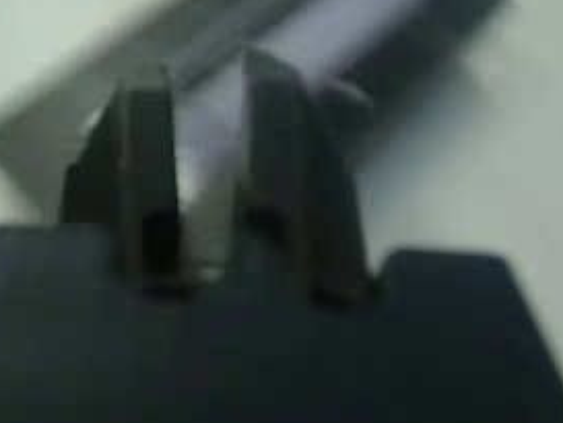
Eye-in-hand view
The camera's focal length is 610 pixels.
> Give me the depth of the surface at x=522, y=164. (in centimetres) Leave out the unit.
15.4
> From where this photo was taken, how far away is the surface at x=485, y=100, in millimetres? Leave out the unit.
160
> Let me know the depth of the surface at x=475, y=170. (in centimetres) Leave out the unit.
15.2
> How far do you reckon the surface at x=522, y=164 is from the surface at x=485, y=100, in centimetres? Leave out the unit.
1.9
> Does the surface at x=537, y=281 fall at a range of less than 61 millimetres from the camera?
no
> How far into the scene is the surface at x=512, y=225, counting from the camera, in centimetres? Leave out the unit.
14.7
